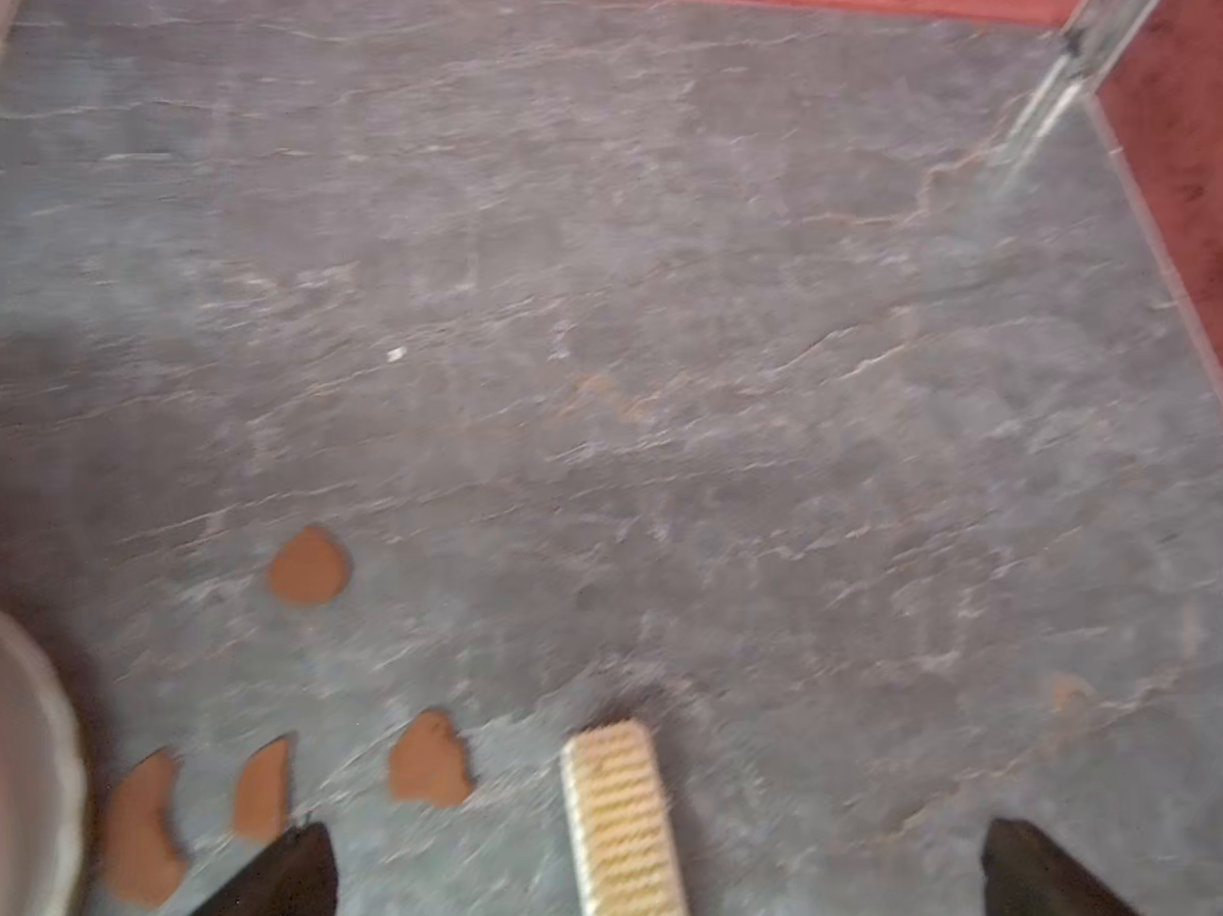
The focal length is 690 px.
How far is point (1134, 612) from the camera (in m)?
0.324
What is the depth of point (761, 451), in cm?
33.9
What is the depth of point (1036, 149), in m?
0.454
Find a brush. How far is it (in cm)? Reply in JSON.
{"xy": [630, 874], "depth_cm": 23.4}
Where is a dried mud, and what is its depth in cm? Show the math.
Position in the image: (431, 758)
Edges: (388, 767), (467, 753)
Size in pixels = sqrt((467 - 388)**2 + (767 - 753)**2) = 80 px
Real size ~ 3.0 cm
Depth = focal length * real size / size in pixels = 690 * 3.0 / 80 = 25.9 cm
